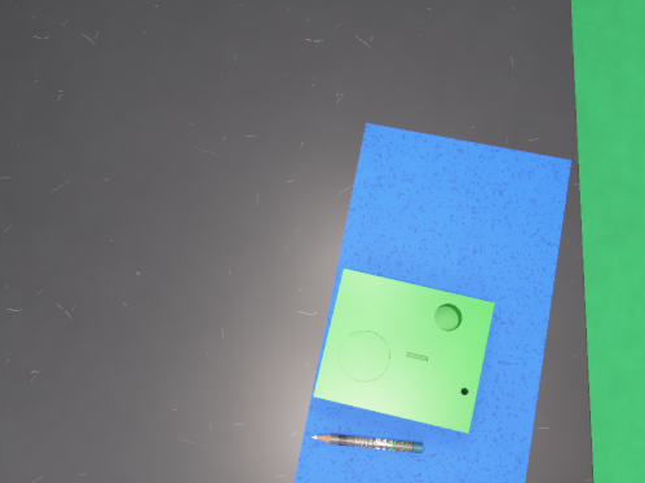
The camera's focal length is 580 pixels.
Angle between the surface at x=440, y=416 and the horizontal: 0°
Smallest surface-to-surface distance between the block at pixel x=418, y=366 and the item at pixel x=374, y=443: 0.8 inches
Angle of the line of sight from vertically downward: 14°
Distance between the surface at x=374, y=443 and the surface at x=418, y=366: 3.6 inches
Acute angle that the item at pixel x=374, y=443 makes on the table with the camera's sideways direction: 6°
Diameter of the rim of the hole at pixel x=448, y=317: 1.1 inches
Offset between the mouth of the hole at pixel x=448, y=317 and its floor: 0.8 inches
